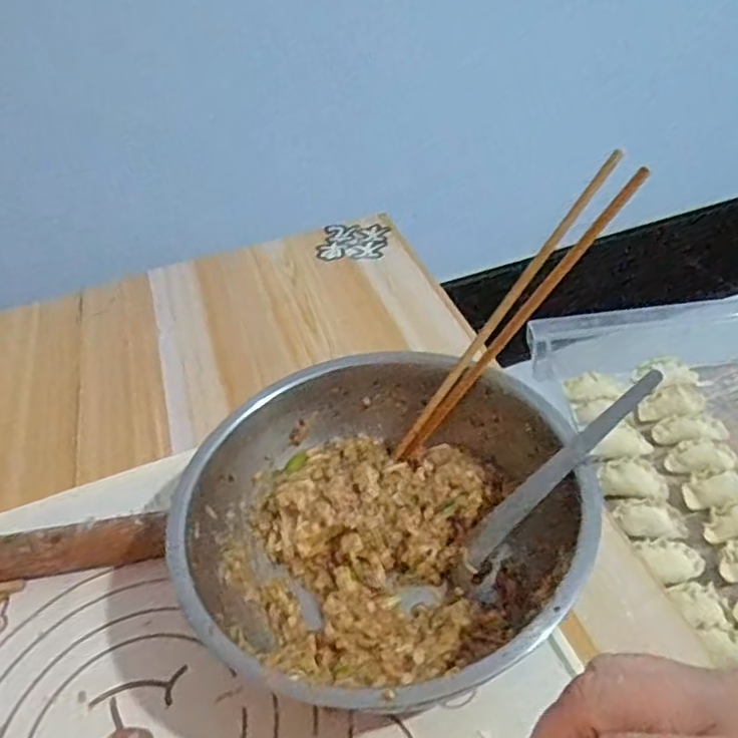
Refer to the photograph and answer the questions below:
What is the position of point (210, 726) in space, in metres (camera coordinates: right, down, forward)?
(-0.086, 0.194, 0.365)

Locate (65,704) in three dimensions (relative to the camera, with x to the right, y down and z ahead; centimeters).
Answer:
(-17.3, 19.1, 38.4)

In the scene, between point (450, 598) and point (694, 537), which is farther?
point (694, 537)

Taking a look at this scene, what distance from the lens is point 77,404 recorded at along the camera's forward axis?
0.582m

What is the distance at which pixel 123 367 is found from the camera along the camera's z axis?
613mm

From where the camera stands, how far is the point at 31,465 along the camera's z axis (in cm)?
53.4

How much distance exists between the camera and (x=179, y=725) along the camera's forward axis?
367 mm

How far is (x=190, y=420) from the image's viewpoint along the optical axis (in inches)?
21.78

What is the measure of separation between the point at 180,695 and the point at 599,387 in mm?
447

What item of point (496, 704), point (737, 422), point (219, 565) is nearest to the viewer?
point (496, 704)

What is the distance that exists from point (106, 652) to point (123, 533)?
0.234ft

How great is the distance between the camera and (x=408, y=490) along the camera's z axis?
0.436m

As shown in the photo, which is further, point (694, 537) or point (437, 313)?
point (437, 313)

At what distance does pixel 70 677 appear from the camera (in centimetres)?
39.6

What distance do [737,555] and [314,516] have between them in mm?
311

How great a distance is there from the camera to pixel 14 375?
2.038 ft

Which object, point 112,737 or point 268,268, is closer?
point 112,737

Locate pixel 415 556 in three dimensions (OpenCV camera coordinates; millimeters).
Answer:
(29, 115, 412)

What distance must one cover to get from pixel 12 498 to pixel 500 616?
0.369m

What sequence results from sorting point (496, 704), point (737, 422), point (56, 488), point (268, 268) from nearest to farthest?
point (496, 704), point (56, 488), point (737, 422), point (268, 268)

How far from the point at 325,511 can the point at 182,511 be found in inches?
3.54

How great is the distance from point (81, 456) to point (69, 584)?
0.119 m

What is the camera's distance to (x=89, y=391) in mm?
594
